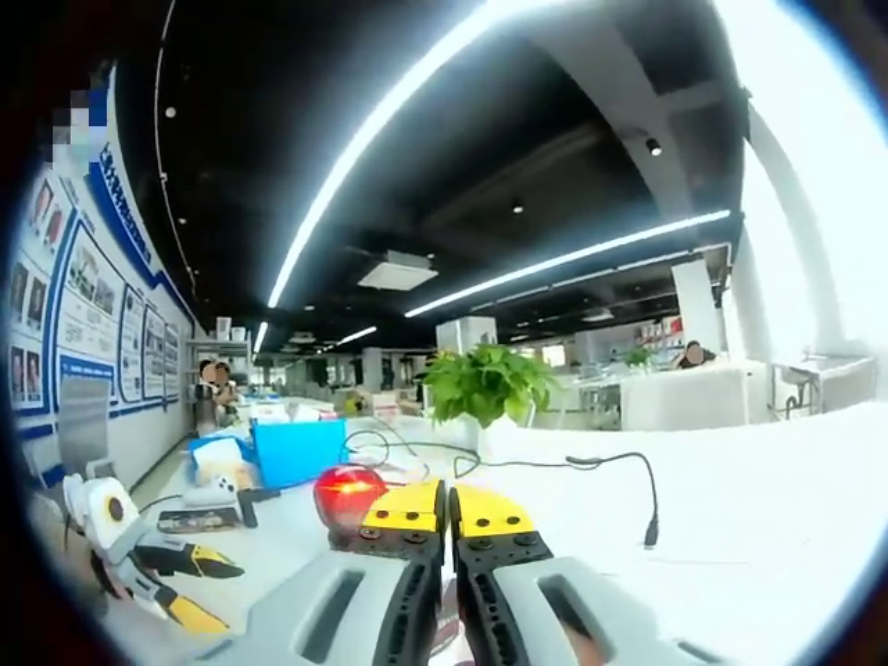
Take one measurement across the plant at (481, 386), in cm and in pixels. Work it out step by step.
True size: about 31.4 cm
Opposite edges: (434, 394), (552, 375)
Apparent size = sqrt((552 - 434)^2 + (394 - 375)^2) = 120 px
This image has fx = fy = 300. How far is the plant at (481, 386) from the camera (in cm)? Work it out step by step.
Depth = focal length * true size / apparent size = 300 * 31.4 / 120 = 78.5 cm
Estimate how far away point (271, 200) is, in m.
2.302
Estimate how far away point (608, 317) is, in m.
4.849
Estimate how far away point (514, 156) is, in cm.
220.9
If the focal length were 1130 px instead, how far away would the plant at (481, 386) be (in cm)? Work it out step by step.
Depth = focal length * true size / apparent size = 1130 * 31.4 / 120 = 295.7 cm
